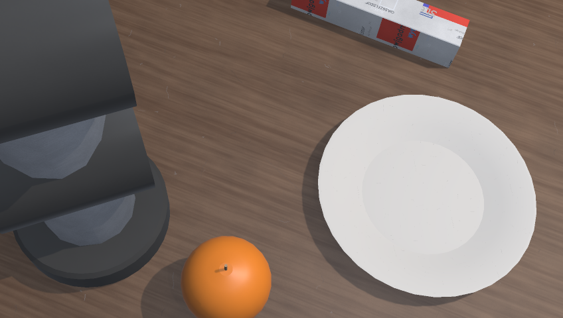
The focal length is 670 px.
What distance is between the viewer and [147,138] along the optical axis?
694 millimetres

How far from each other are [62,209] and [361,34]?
16.48 inches

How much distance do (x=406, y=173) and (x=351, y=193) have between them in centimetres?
6.5

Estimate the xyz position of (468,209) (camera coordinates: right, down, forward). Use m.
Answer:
(0.190, 0.051, 0.679)

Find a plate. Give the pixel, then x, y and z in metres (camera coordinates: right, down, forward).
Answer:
[427,195], at (0.149, 0.038, 0.683)

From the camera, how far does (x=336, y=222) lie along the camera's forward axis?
2.126 feet

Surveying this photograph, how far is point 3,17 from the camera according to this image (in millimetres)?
316

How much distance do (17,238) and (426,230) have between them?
1.271 feet

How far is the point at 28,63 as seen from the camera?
0.324 meters

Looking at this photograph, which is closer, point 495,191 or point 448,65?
point 495,191

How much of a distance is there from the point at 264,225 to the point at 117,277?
0.148 m

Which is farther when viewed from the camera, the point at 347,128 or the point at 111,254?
the point at 347,128

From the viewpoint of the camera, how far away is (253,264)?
0.572m

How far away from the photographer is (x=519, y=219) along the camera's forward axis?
2.178ft

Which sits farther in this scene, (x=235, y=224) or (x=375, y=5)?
(x=375, y=5)

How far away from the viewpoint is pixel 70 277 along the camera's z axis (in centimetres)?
59.3

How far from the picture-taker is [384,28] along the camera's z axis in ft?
2.446

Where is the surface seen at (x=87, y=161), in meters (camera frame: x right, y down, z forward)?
(-0.136, 0.002, 0.469)
